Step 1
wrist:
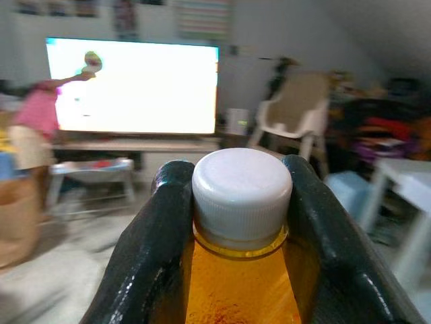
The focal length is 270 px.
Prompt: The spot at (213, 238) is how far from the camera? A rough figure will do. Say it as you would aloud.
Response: seven centimetres

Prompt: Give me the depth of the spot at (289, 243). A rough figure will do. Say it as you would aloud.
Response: eight centimetres

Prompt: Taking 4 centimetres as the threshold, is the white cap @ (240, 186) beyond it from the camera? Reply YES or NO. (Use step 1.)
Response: YES

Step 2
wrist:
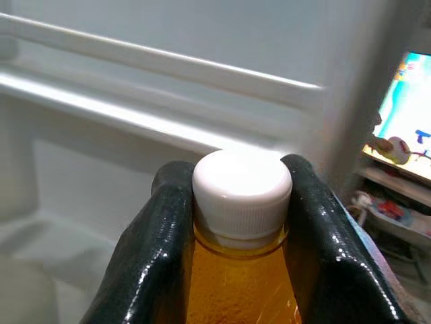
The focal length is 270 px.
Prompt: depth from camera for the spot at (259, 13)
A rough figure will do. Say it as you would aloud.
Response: eighteen centimetres

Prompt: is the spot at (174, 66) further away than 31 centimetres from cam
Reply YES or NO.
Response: NO

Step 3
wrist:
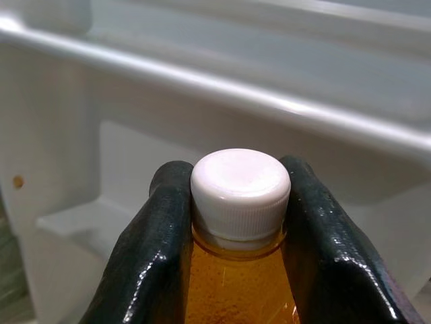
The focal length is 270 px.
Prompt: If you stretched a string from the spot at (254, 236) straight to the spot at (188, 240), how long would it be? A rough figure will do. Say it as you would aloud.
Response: two centimetres

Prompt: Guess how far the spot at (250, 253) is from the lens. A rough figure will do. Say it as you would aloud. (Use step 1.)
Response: seven centimetres

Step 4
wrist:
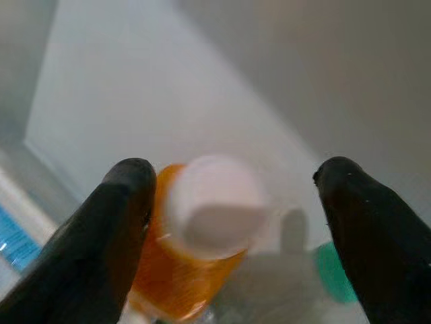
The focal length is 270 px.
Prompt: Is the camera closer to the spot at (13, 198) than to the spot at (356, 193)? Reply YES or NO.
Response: NO

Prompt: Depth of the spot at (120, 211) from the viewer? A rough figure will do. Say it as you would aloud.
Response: seven centimetres

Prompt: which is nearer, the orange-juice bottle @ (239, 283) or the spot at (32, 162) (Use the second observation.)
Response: the orange-juice bottle @ (239, 283)

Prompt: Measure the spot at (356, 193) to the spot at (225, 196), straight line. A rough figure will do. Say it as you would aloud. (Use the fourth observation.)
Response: five centimetres

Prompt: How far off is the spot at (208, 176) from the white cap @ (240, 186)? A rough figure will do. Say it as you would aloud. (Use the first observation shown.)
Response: one centimetre

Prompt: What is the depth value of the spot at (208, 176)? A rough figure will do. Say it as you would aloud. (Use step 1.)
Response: seven centimetres

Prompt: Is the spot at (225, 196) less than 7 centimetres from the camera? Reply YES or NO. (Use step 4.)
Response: NO

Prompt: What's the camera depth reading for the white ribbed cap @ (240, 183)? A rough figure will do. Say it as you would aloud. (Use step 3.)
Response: seven centimetres

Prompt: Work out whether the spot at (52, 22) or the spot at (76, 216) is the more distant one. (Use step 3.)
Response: the spot at (76, 216)

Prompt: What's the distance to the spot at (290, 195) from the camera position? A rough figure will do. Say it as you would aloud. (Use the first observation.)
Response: seven centimetres

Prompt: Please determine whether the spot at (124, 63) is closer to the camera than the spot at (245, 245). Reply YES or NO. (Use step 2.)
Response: NO

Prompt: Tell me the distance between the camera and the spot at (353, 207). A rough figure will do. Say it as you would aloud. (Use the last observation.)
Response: seven centimetres

